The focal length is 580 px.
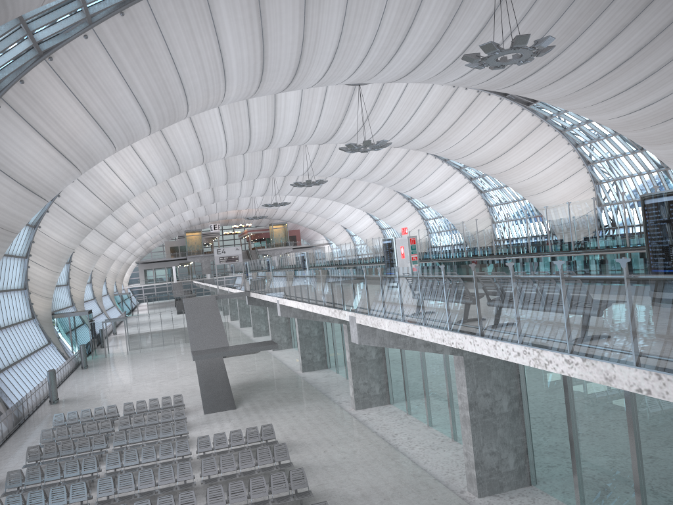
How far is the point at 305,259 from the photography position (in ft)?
111

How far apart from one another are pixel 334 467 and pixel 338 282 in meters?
6.33

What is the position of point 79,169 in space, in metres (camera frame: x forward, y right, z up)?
(28.81, -12.72, 4.08)

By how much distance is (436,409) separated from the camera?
20.5 meters

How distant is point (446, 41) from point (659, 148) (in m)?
20.2

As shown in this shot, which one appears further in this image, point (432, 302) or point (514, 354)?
point (432, 302)

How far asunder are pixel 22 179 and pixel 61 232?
722 inches

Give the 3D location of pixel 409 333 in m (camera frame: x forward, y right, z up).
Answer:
(10.94, 1.38, -1.52)

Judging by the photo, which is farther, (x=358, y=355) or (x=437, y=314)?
(x=358, y=355)

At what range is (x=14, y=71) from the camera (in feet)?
71.1

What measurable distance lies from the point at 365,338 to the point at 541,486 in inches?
236

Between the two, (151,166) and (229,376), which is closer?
(229,376)

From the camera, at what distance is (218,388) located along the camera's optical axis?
28018 mm

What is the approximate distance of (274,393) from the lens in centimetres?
2878

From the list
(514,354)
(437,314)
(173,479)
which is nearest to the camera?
(514,354)

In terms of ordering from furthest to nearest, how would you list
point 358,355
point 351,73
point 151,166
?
point 151,166, point 351,73, point 358,355

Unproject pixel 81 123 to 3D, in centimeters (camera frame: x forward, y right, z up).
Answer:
(2575, -1128, 571)

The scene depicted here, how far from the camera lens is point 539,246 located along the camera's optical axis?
17.0 m

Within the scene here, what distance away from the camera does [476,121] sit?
50130mm

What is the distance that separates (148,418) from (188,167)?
2865 cm

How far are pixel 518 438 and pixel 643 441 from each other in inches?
162

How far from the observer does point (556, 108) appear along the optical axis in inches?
1879

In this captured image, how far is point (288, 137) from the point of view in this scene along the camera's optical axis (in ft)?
162
